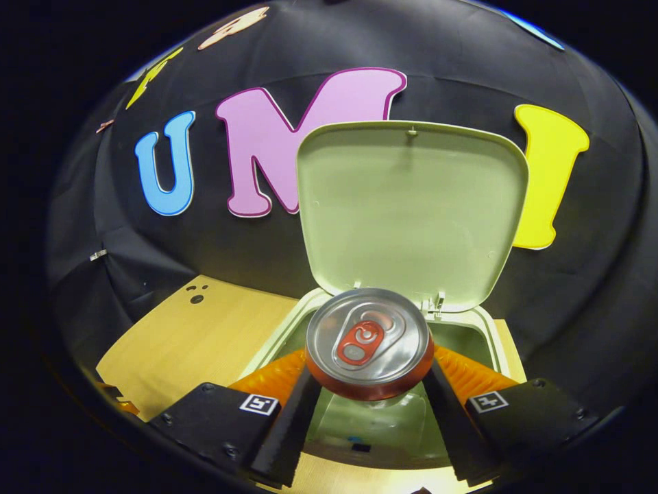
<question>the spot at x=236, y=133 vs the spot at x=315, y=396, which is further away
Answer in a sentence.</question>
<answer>Of the spot at x=236, y=133 and the spot at x=315, y=396, the more distant from the viewpoint is the spot at x=236, y=133.</answer>
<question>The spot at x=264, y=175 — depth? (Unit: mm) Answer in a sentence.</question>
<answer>The spot at x=264, y=175 appears at a camera distance of 371 millimeters.</answer>
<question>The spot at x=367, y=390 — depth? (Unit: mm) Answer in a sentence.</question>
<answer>From where the picture was taken, the spot at x=367, y=390 is about 69 millimeters away.</answer>
